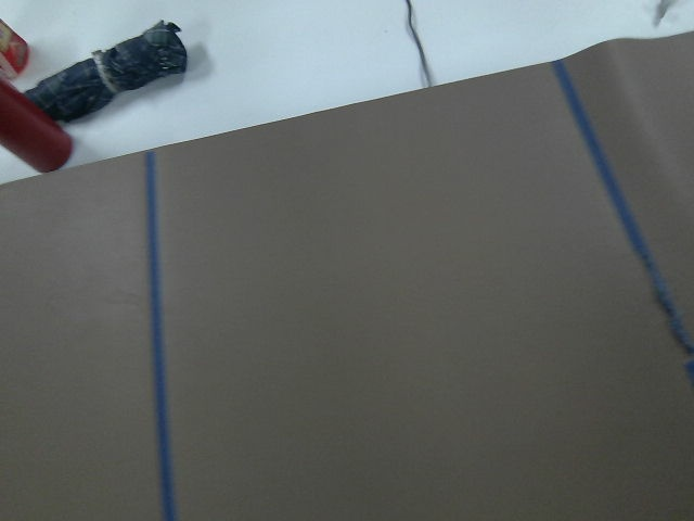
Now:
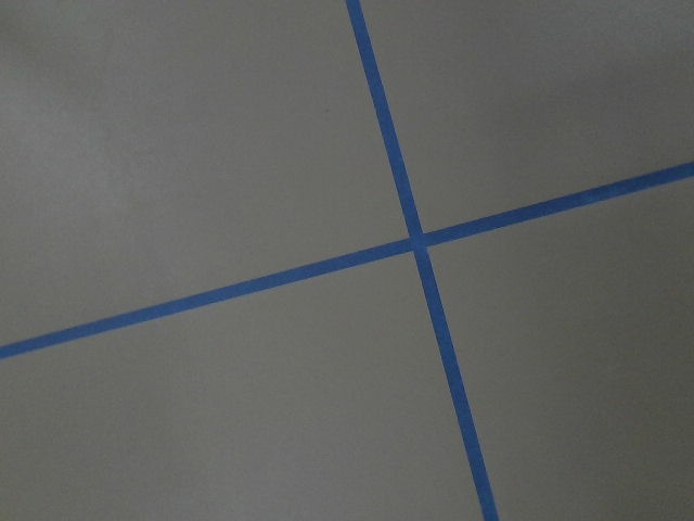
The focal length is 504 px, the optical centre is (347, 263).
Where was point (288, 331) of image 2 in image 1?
out of view
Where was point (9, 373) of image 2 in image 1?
out of view
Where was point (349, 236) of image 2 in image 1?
out of view
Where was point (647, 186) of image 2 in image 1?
out of view
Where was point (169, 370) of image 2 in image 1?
out of view
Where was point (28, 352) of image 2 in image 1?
out of view
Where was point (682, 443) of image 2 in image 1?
out of view
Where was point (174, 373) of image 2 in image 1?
out of view
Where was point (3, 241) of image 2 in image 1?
out of view
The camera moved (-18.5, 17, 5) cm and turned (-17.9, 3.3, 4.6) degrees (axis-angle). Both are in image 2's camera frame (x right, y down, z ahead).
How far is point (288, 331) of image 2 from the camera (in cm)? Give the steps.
Same point in image 1: out of view, so can't triangulate
Depth ~ 36.3 cm
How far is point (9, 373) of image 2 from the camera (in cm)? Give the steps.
Same point in image 1: out of view, so can't triangulate
Depth ~ 38.6 cm
